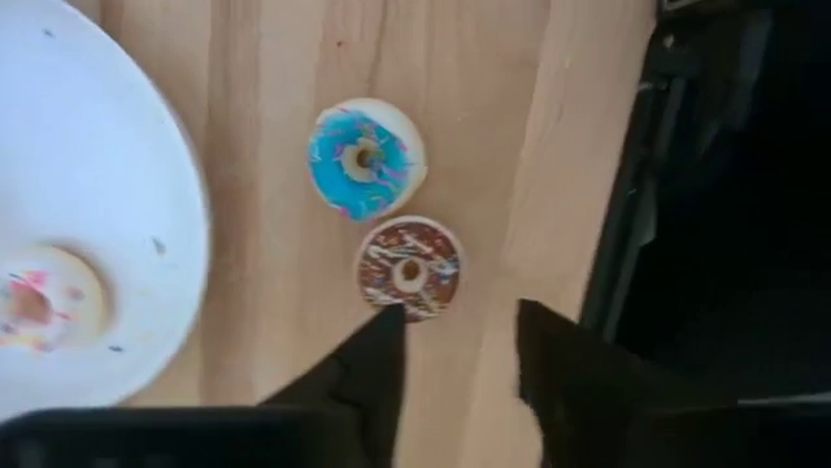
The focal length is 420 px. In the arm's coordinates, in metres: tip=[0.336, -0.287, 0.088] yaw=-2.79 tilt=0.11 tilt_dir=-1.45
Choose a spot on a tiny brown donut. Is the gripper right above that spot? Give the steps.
Tiny brown donut: pixel (409, 268)
Spot straight below the gripper: (439, 243)
Offset right in the image ≈ -0.012 m
Offset up in the image ≈ -0.014 m
Image right, in the arm's axes = (cos(yaw), sin(yaw)) = (cos(-2.79), sin(-2.79)) = (-0.939, -0.344)
Image up, in the arm's axes = (-sin(yaw), cos(yaw)) = (0.344, -0.939)
Move = offset right · image right + offset up · image up = -0.012 · (-0.939, -0.344) + (-0.014) · (0.344, -0.939) = (0.006, 0.017) m
Target = tip + move = (0.336, -0.287) + (0.006, 0.017) = (0.342, -0.270) m
Distance to move = √(0.006² + 0.017²) = 0.018 m
Lined up (within 0.02 m)? 0.018 < 0.02, so yes
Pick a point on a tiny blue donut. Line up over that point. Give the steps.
Tiny blue donut: pixel (366, 157)
Spot straight below the gripper: (439, 243)
Offset right in the image ≈ -0.030 m
Offset up in the image ≈ 0.035 m
Image right, in the arm's axes = (cos(yaw), sin(yaw)) = (cos(-2.79), sin(-2.79)) = (-0.939, -0.344)
Image up, in the arm's axes = (-sin(yaw), cos(yaw)) = (0.344, -0.939)
Move = offset right · image right + offset up · image up = -0.030 · (-0.939, -0.344) + 0.035 · (0.344, -0.939) = (0.040, -0.023) m
Target = tip + move = (0.336, -0.287) + (0.040, -0.023) = (0.376, -0.310) m
Distance to move = √(0.040² + (-0.023)²) = 0.046 m
Lined up already (within 0.02 m)? 0.046 ≥ 0.02, so no
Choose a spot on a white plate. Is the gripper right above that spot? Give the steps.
White plate: pixel (117, 155)
Spot straight below the gripper: (439, 243)
Offset right in the image ≈ -0.141 m
Offset up in the image ≈ 0.037 m
Image right, in the arm's axes = (cos(yaw), sin(yaw)) = (cos(-2.79), sin(-2.79)) = (-0.939, -0.344)
Image up, in the arm's axes = (-sin(yaw), cos(yaw)) = (0.344, -0.939)
Move = offset right · image right + offset up · image up = -0.141 · (-0.939, -0.344) + 0.037 · (0.344, -0.939) = (0.145, 0.014) m
Target = tip + move = (0.336, -0.287) + (0.145, 0.014) = (0.481, -0.273) m
Distance to move = √(0.145² + 0.014²) = 0.146 m
Lined up (within 0.02 m)? 0.146 ≥ 0.02, so no
